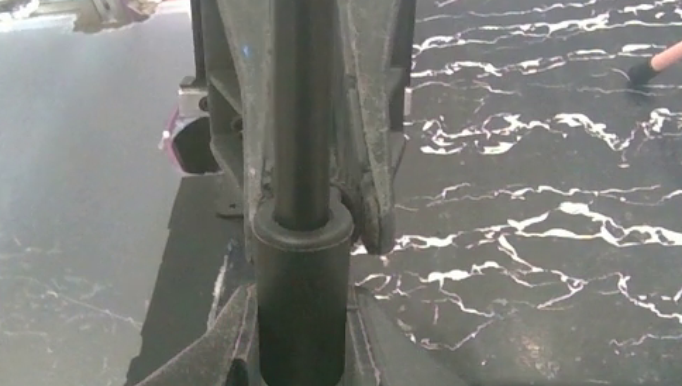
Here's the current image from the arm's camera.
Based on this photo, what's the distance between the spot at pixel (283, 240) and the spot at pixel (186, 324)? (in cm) Roughly 37.0 centimeters
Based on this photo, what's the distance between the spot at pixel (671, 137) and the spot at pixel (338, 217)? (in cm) Roughly 49.3 centimeters
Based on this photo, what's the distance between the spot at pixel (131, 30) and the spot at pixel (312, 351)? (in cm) Roughly 74.8 centimeters
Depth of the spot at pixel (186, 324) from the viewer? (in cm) Roughly 45.3 centimeters
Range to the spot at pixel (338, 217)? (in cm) Roughly 11.5 centimeters
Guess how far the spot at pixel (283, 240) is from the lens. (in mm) Roughly 110 millimeters
